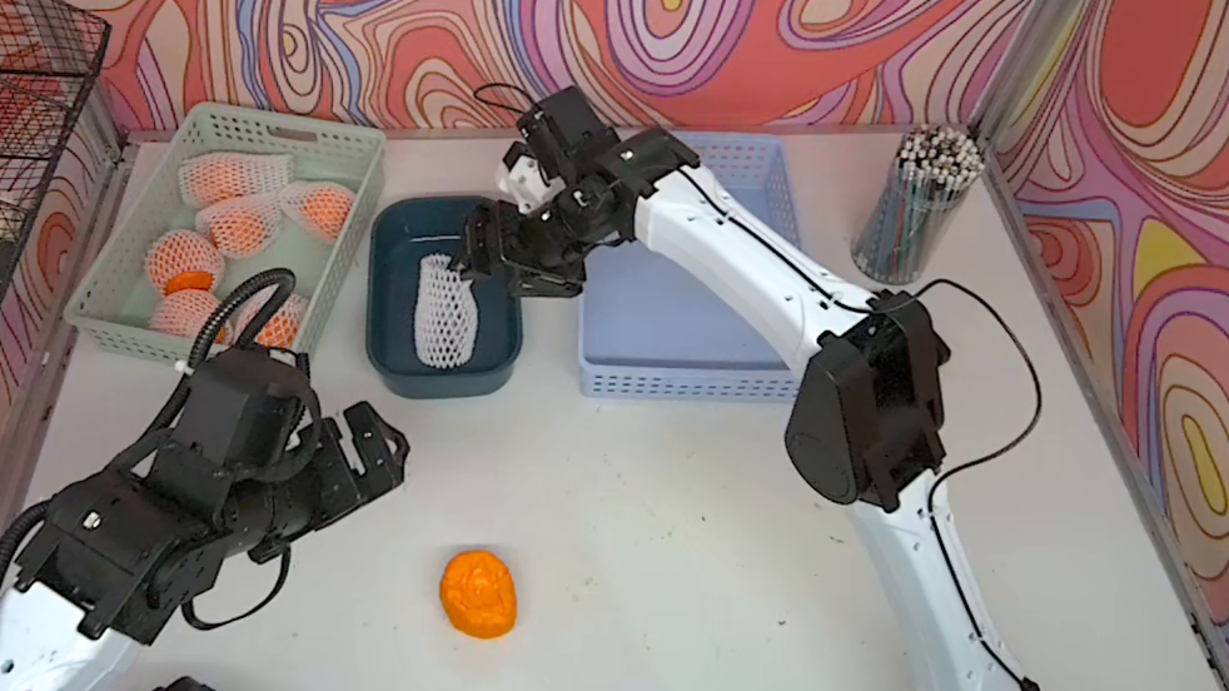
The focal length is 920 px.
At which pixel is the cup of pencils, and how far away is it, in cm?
(934, 167), 94.1 cm
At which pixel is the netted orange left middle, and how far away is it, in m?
(179, 250), 1.010 m
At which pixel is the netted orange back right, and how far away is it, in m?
(322, 207), 1.071 m
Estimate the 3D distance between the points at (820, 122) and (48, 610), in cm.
108.5
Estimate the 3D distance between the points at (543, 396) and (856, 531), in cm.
39.4
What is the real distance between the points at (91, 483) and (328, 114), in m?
0.788
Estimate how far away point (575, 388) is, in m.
0.980
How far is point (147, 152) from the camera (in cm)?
121.7
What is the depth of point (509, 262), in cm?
81.4
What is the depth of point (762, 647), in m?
0.826
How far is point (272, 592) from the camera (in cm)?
58.8
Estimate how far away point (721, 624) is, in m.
0.835
